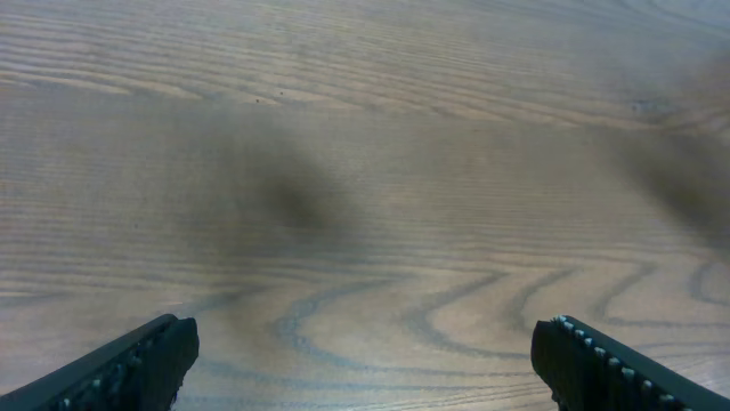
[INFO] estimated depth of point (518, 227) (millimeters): 380
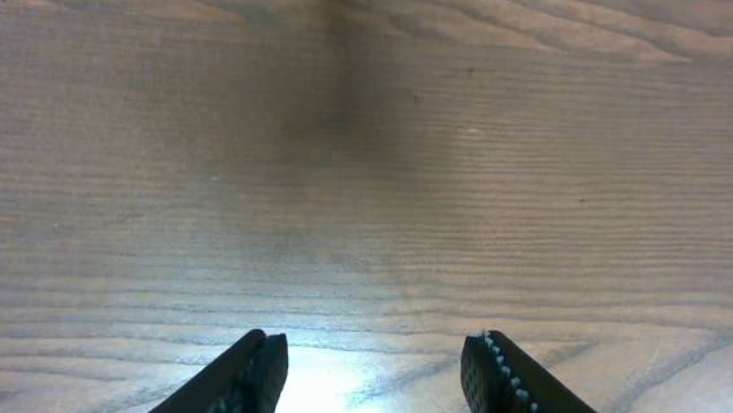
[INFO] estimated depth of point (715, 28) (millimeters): 277
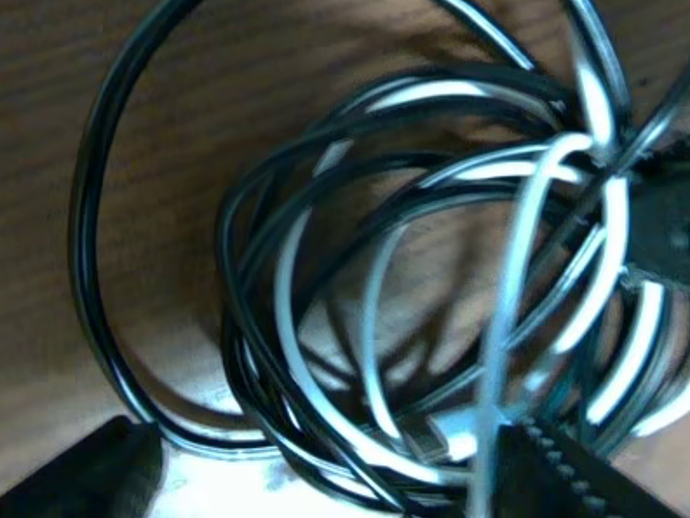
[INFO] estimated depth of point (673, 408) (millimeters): 153
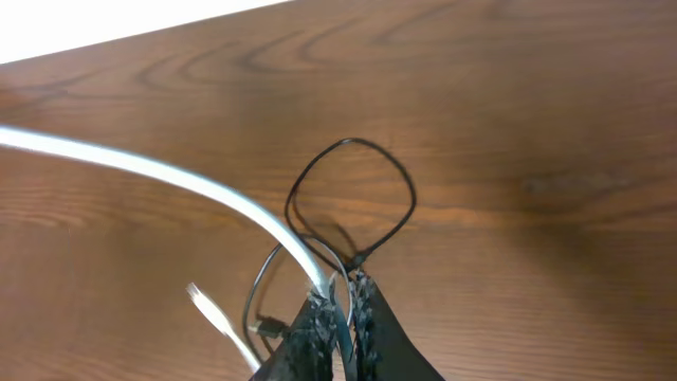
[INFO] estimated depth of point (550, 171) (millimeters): 320
